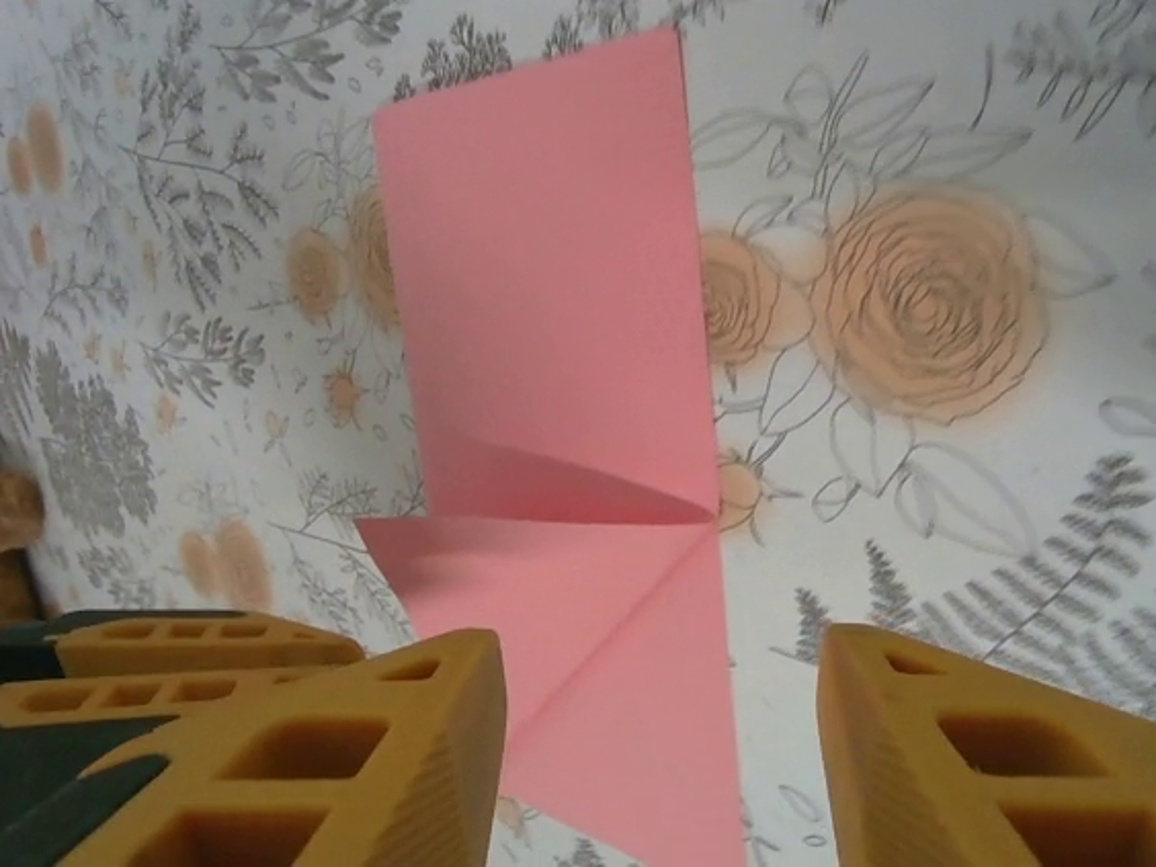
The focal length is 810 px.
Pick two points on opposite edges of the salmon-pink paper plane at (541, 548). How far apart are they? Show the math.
True span ≈ 19.4 cm
Endpoints: (507, 74), (561, 818)
Apparent span = √((561 - 507)² + (818 - 74)²) = 746 px
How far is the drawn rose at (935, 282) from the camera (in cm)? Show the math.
True span ≈ 3.8 cm
Endpoints: (907, 416), (955, 191)
Apparent span = √((955 - 907)² + (416 - 191)²) = 230 px
Distance from the camera = focal length × true span / apparent span = 810 × 3.8 / 230 = 13.4 cm
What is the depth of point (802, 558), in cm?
15.9
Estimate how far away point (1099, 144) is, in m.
0.116
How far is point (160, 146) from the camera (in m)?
0.296
